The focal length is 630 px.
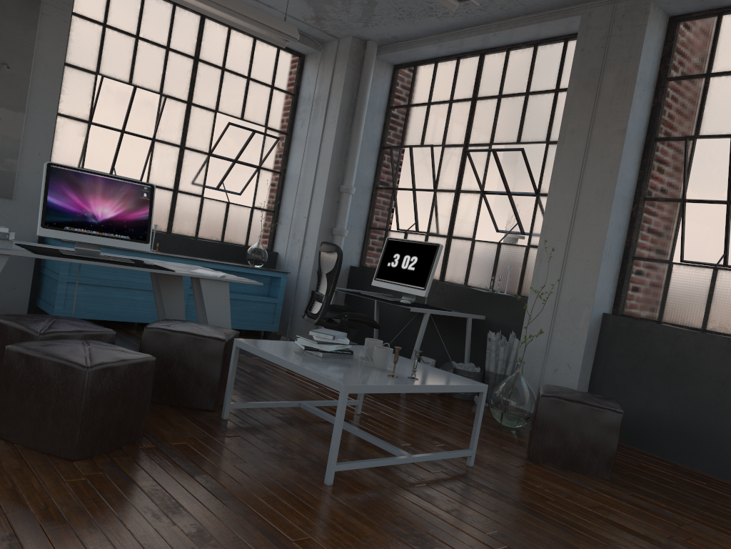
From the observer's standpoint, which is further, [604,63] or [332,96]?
[332,96]

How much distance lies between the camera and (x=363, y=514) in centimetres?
249

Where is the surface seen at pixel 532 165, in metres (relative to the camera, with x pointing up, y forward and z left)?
(7.06, 35.33, -9.35)

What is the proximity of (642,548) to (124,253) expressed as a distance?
4576 mm

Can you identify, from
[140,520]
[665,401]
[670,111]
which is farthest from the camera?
[670,111]

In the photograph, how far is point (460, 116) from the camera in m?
6.25

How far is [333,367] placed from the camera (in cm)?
309

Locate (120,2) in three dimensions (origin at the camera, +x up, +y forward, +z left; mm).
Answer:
(2696, 5897, 2285)

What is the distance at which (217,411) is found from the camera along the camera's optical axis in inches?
141

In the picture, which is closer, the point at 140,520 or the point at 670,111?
the point at 140,520

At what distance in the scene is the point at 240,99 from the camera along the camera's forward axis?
683cm

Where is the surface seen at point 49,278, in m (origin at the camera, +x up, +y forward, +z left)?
(0.12, 5.45, 2.72)

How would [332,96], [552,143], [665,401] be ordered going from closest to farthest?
[665,401] → [552,143] → [332,96]

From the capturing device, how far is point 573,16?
5023 mm

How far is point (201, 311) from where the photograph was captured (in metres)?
4.54

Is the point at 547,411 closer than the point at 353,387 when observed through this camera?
No

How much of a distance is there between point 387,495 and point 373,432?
0.97 m

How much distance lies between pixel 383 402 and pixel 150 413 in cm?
176

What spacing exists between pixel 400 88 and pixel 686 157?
3.37 meters

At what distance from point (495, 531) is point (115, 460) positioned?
1574mm

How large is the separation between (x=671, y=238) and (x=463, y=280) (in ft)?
6.36

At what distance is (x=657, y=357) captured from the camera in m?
4.43

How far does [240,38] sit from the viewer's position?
6723 mm
